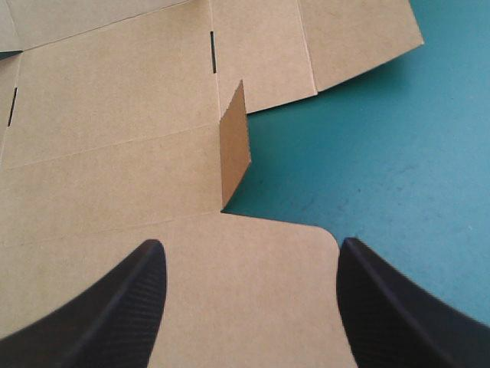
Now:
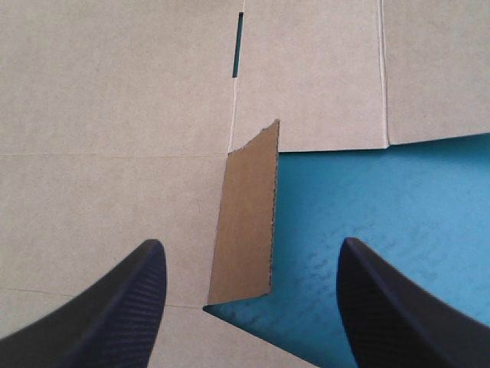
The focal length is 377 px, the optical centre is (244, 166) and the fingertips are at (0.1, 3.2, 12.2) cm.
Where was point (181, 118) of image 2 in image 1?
[184, 106]
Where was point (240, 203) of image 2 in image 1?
[230, 139]
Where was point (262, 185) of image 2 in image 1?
[241, 125]
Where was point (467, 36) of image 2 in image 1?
[351, 17]
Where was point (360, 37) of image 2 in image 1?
[290, 31]
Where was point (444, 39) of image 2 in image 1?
[338, 21]
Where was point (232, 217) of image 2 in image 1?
[228, 151]
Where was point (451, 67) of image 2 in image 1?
[344, 37]
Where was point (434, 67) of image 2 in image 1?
[335, 40]
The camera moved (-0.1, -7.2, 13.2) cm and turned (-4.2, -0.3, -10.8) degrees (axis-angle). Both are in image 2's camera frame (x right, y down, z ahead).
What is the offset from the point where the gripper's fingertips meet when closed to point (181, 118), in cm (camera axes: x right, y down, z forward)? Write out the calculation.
In image 1: (184, 106)
Lens distortion: small
With the camera's turn undone = (184, 106) rotated by (4.2, 0.3, 10.8) degrees = (200, 67)
Parallax in y = 67 − 118 = -51 px
Pixels from centre = 67 − 166 = -99 px
Depth = (focal length × move down − pixels from centre × move ahead) ÷ parallax = (377 × (-7.2) − (-99) × 13.2) ÷ (-51) = (-2714.4 − (-1306.8)) ÷ (-51) = -1407.6 ÷ (-51) = 27.6 cm
Right of the camera = (x − centre x) × depth ÷ focal length = (181 − 244) × 27.6 ÷ 377 = -4.6 cm
Down from the camera = (y − centre y) × depth ÷ focal length = (118 − 166) × 27.6 ÷ 377 = -3.5 cm
From the fingertips = (right, down, depth) − fingertips = (-4.6, -3.5, 27.6) − (0.1, 3.2, 12.2) = (-4.7, -6.7, 15.4) cm
Between the fingers? no
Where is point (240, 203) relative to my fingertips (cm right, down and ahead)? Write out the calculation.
In image 1: (230, 139)
Lens distortion: small
With the camera's turn undone = (230, 139) rotated by (4.2, 0.3, 10.8) degrees = (240, 109)
Parallax in y = 109 − 203 = -94 px
Pixels from centre = 109 − 166 = -57 px
Depth = (focal length × move down − pixels from centre × move ahead) ÷ parallax = (377 × (-7.2) − (-57) × 13.2) ÷ (-94) = (-2714.4 − (-752.4)) ÷ (-94) = -1962 ÷ (-94) = 20.9 cm
Right of the camera = (x − centre x) × depth ÷ focal length = (240 − 244) × 20.9 ÷ 377 = -0.2 cm
Down from the camera = (y − centre y) × depth ÷ focal length = (203 − 166) × 20.9 ÷ 377 = 2.1 cm
From the fingertips = (right, down, depth) − fingertips = (-0.2, 2.1, 20.9) − (0.1, 3.2, 12.2) = (-0.3, -1.1, 8.7) cm
Between the fingers? no
